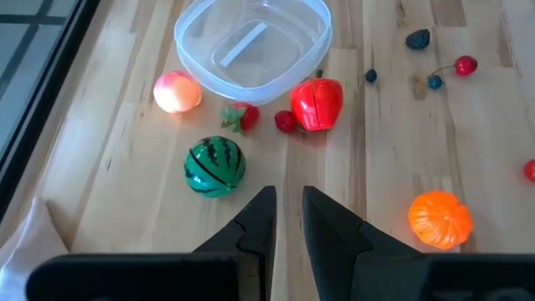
1. Please identify whether the striped green ball located at (x=214, y=162) or the cherry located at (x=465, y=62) is farther from the gripper's fingertips.
The cherry
2. Can you tell me whether the glowing peach-coloured ball located at (x=177, y=89) or the strawberry located at (x=240, y=114) is farther from the gripper's fingertips?
The glowing peach-coloured ball
